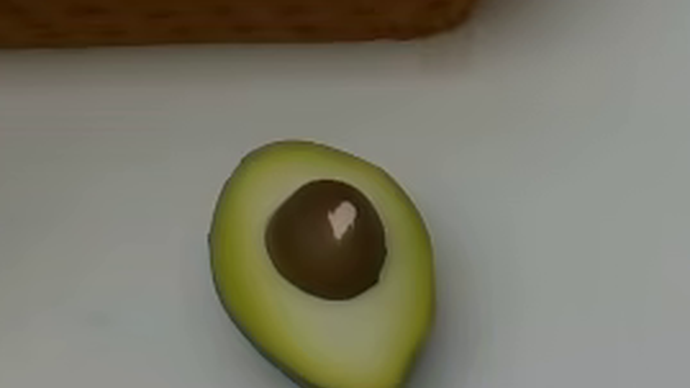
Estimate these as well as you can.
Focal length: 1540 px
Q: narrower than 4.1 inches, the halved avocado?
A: yes
